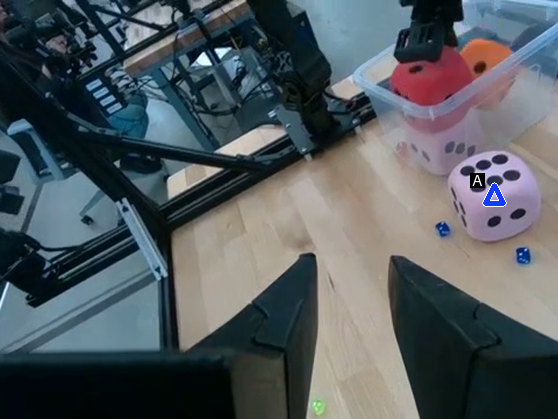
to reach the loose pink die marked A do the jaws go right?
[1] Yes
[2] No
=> 1
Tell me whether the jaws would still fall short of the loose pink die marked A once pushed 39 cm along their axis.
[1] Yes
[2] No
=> 2
